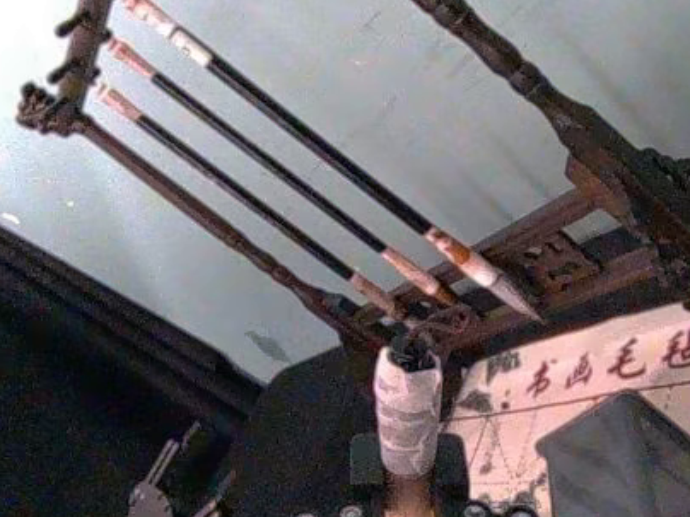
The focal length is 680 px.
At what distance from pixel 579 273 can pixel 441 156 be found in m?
0.180

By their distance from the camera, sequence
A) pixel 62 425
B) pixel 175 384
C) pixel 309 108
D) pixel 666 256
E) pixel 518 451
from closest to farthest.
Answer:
pixel 666 256 < pixel 518 451 < pixel 309 108 < pixel 62 425 < pixel 175 384

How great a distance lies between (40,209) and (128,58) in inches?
25.01

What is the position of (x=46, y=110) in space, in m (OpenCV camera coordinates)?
(-0.180, -0.090, 0.411)

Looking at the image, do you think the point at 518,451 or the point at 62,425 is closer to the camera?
the point at 518,451

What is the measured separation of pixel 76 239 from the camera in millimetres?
943

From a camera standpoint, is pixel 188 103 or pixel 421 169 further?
pixel 421 169

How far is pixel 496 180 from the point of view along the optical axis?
1.581ft

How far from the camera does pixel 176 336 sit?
1.055 m

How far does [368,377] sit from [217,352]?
24.87 inches

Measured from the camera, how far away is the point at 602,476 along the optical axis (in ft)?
0.781

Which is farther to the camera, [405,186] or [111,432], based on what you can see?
[111,432]

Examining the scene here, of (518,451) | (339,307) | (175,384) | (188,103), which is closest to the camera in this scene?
(188,103)

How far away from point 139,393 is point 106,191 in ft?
1.210

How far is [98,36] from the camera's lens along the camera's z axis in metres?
0.356

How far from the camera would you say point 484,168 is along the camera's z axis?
47.7 cm

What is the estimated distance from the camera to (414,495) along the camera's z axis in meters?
0.159

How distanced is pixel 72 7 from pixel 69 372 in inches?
23.97

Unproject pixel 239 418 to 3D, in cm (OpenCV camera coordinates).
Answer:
(-16.1, 24.8, 105.6)

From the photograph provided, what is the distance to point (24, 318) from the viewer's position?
994mm

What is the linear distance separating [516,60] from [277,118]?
0.120 metres

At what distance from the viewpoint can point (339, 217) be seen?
37.1 cm

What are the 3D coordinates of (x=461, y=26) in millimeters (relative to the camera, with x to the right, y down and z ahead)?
(45, -89, 252)
